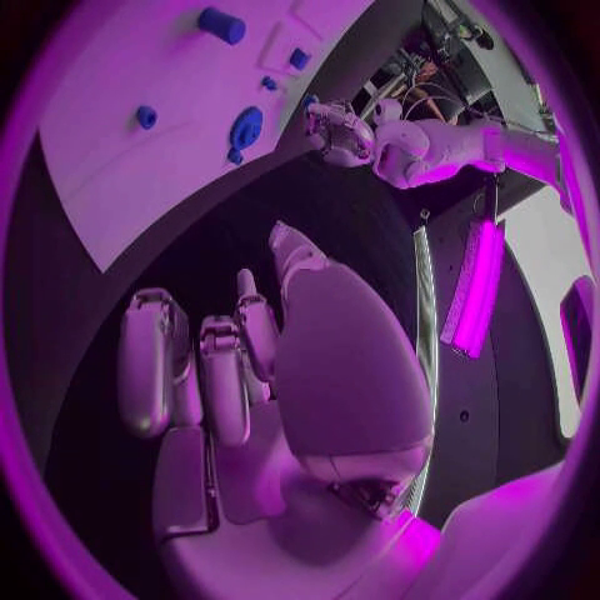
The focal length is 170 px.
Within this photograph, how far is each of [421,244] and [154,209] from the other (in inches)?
99.37

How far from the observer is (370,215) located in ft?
4.418

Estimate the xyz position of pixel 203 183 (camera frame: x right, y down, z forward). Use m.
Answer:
(-0.148, -0.150, 0.221)

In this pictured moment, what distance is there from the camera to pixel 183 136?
0.409 feet

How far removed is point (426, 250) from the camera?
1.688m

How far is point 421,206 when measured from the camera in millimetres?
1873

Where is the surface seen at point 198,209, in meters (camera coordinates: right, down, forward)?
(-0.187, -0.140, 0.274)

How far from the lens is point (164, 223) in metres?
0.205

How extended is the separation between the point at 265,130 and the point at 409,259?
193.0cm

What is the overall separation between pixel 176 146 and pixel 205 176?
91mm

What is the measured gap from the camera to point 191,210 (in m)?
0.257

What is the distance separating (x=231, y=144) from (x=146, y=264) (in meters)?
0.209

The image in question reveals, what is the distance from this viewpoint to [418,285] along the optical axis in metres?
1.565

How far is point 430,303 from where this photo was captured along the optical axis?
133.6 cm

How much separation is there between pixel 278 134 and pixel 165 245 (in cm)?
29.5

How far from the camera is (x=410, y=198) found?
1.891m

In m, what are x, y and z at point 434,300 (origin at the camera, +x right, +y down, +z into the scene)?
(1.357, 0.004, 1.315)
